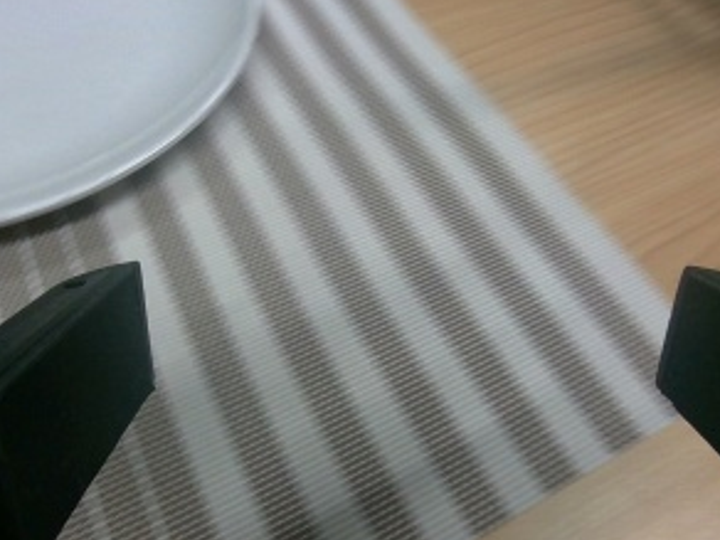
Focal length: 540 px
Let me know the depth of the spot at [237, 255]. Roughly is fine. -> The depth is 7 inches.
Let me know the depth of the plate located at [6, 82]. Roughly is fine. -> The depth is 8 inches.
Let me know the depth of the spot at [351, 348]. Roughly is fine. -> The depth is 6 inches.
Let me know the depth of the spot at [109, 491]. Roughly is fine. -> The depth is 5 inches.
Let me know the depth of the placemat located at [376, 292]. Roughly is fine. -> The depth is 7 inches.
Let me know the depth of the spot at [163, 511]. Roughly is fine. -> The depth is 5 inches.
